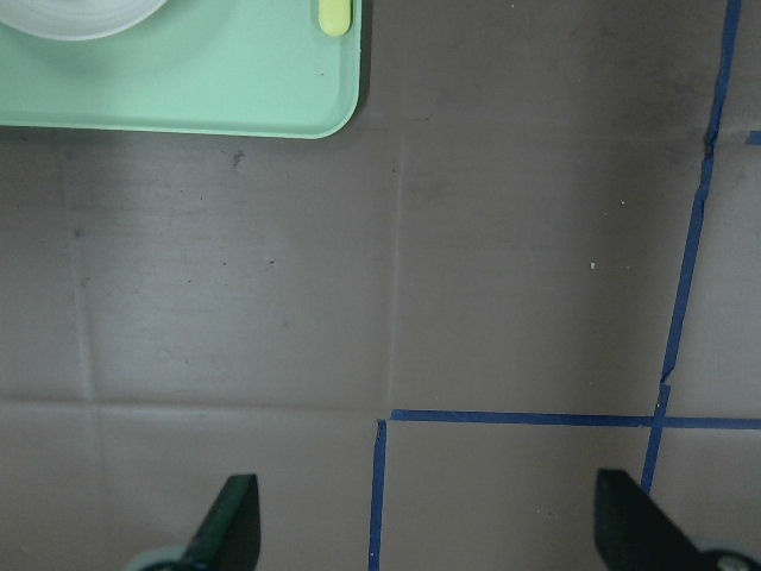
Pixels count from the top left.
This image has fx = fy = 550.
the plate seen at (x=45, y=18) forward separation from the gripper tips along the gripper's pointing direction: 0.24 m
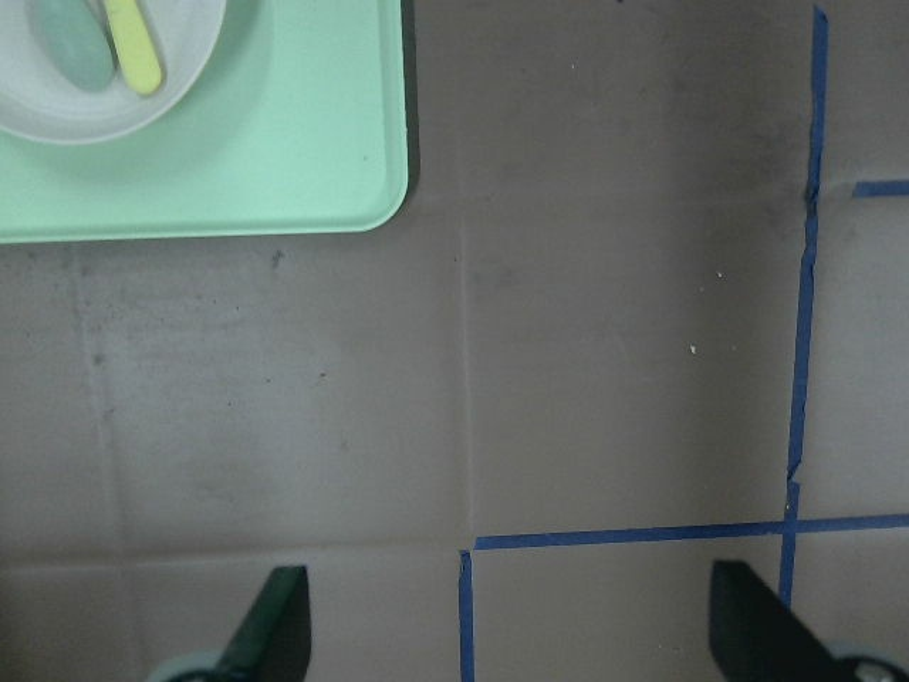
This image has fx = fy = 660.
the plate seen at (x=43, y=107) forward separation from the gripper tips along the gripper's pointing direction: 0.26 m
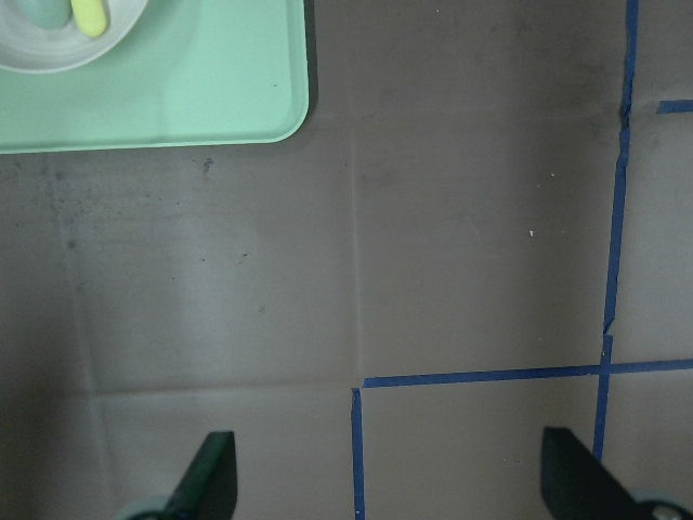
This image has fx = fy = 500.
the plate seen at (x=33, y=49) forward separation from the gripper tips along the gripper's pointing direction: 0.25 m
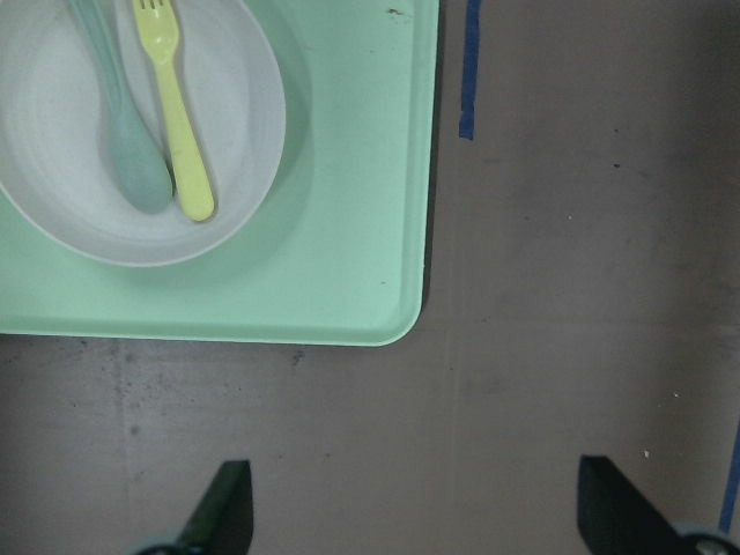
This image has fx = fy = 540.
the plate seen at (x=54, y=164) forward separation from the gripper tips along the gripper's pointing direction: 0.21 m
